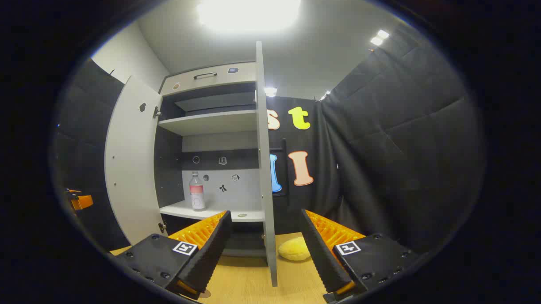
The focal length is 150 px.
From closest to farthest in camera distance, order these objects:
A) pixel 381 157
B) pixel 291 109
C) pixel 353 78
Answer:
pixel 381 157 → pixel 353 78 → pixel 291 109

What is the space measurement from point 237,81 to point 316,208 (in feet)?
3.833

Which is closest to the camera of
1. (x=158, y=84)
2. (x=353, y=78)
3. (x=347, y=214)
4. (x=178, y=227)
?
(x=178, y=227)

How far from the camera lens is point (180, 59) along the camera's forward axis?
1571 mm

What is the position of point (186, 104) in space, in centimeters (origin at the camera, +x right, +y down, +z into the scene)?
(-49.6, -32.6, 68.8)

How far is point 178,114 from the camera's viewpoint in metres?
0.711

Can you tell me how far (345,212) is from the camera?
3.243 ft

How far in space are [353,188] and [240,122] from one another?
97.3cm

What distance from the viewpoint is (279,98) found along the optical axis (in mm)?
1277

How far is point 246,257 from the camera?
0.518m

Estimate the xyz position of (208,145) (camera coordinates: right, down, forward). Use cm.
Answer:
(-37.5, -4.7, 79.8)

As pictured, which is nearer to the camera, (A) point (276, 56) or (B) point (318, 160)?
(B) point (318, 160)

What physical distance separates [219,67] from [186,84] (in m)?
0.195

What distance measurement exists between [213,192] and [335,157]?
3.325 feet

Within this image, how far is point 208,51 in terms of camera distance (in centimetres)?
156.2

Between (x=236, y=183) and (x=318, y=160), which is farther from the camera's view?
(x=318, y=160)

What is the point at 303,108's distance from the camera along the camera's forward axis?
1.288 m

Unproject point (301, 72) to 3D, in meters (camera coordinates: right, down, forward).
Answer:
(0.532, -1.501, 1.980)

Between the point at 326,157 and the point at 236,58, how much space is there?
7.392 feet

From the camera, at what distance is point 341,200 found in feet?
3.510

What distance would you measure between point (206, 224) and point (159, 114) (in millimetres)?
681

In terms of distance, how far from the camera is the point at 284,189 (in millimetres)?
1050

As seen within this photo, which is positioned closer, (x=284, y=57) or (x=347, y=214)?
(x=347, y=214)
